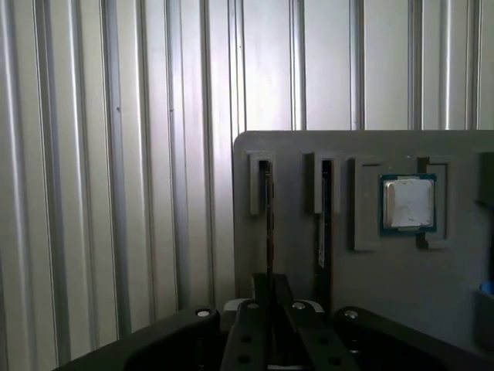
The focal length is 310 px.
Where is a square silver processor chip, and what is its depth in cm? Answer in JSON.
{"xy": [409, 195], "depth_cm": 18.2}
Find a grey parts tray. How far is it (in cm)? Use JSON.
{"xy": [417, 278], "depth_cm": 19.8}
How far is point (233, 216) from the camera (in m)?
0.194
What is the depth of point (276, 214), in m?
0.190
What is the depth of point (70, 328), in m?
0.198
